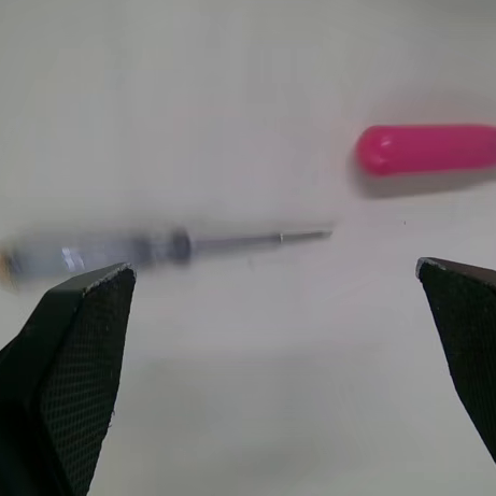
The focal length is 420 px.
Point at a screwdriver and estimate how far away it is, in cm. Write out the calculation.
Position in the image: (408, 149)
Edge pixels: (470, 125), (471, 168)
Apparent size = √((471 - 470)² + (168 - 125)²) = 43 px
True size ≈ 1.8 cm
Depth = focal length · true size / apparent size = 420 · 1.8 / 43 = 17.6 cm
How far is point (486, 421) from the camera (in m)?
0.074
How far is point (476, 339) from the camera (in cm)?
7.7
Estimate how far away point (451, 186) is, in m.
0.192
